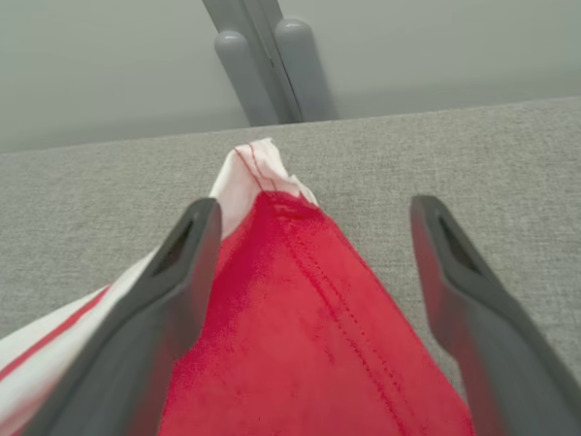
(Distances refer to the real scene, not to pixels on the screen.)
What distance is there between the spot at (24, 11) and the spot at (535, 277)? 51.9 centimeters.
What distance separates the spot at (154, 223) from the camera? 21.7 centimeters.
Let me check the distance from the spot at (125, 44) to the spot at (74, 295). 36.0 centimeters.
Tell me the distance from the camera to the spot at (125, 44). 48.1 centimeters.
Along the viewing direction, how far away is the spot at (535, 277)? 16.0 centimeters.
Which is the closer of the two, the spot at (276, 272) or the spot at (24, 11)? The spot at (276, 272).
